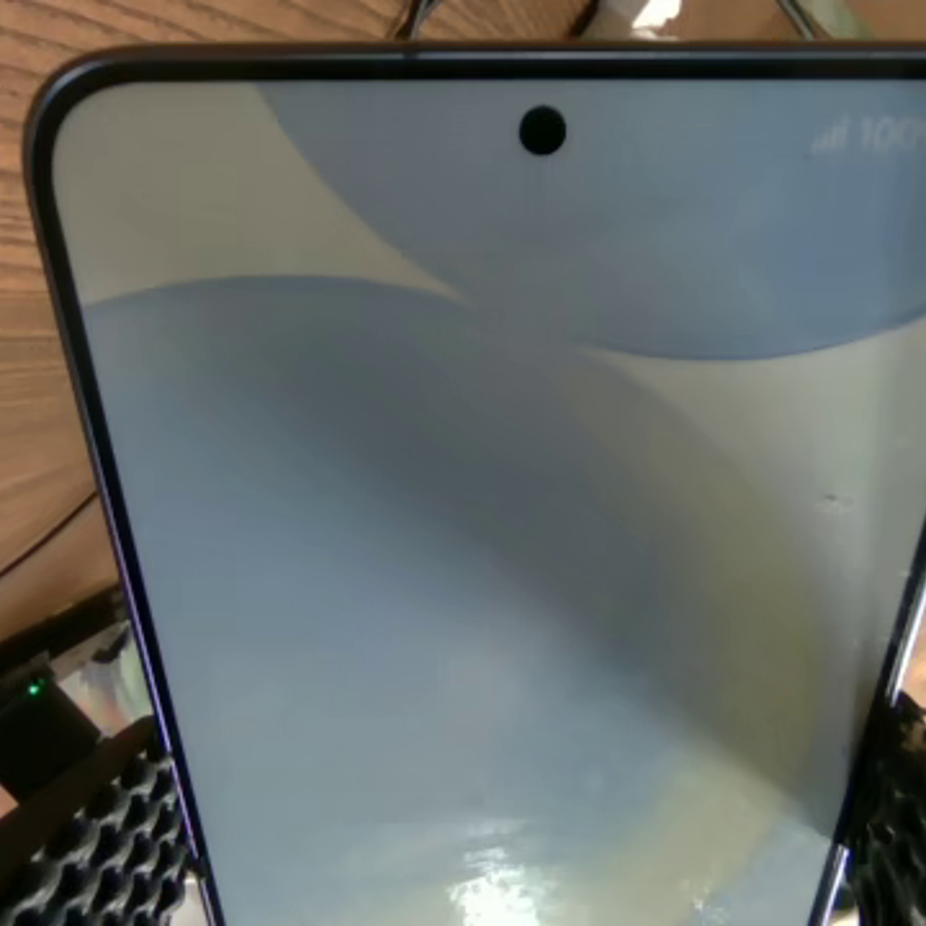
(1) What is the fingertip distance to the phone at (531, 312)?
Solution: 5.4 centimetres
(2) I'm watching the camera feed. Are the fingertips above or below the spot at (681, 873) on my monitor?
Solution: above
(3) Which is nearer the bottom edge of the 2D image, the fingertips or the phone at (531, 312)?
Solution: the fingertips
